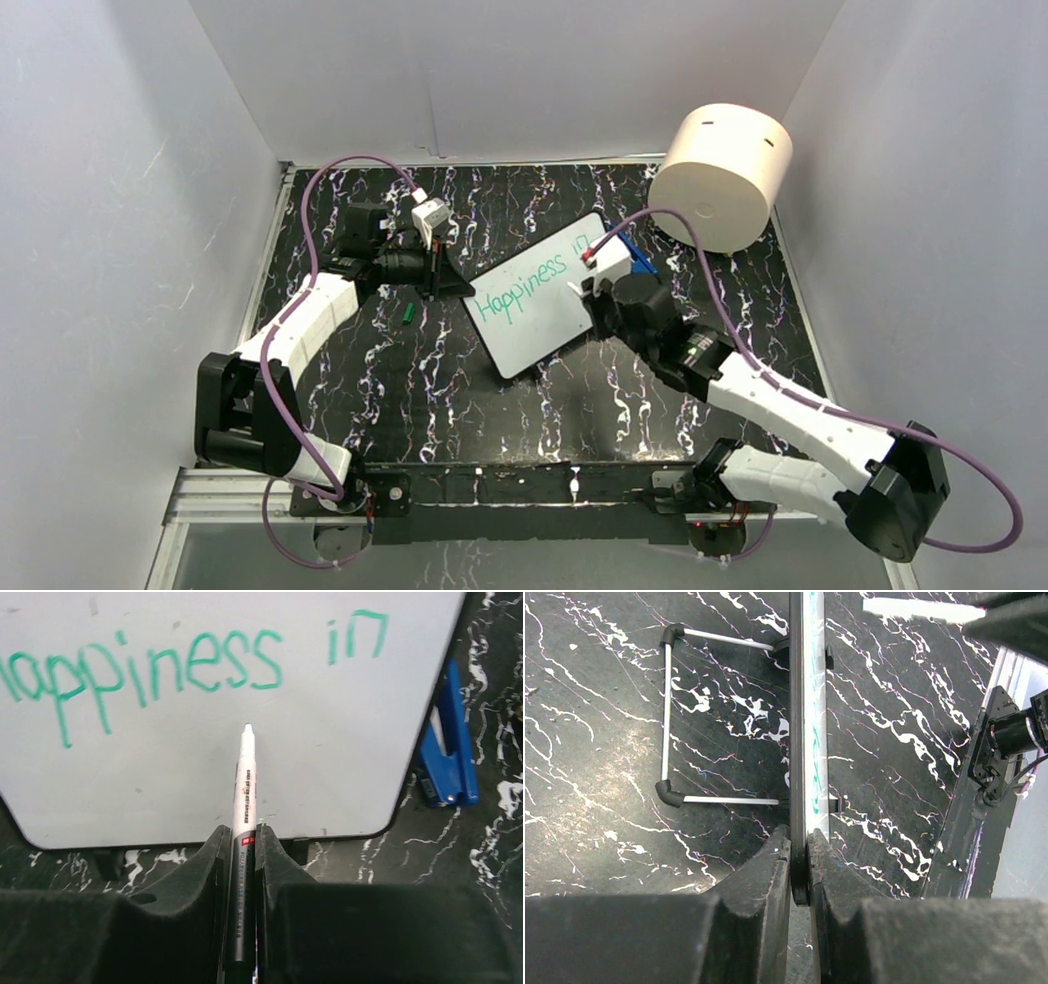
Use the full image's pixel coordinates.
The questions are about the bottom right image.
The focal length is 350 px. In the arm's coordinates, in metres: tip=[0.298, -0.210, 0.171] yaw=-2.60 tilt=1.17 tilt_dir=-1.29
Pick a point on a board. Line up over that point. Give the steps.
Board: pixel (805, 715)
Going straight down, the gripper lands at: (695, 849)
Error right in the picture ≈ -0.011 m (as if seen from straight overhead; perspective puts the point's pixel right of the landing spot)
Error up in the picture ≈ 0.042 m
Picture right, in the arm's axes = (cos(yaw), sin(yaw)) = (cos(-2.60), sin(-2.60)) = (-0.857, -0.516)
Picture up, in the arm's axes = (-sin(yaw), cos(yaw)) = (0.516, -0.857)
Move = error right × picture right + error up × picture up = -0.011 × (-0.857, -0.516) + 0.042 × (0.516, -0.857) = (0.031, -0.030) m
Target = tip + move = (0.298, -0.210) + (0.031, -0.030) = (0.329, -0.240) m
Length of the move = √(0.031² + (-0.030)²) = 0.043 m
Lined up to begin with (within 0.02 m)? 0.043 ≥ 0.02, so no
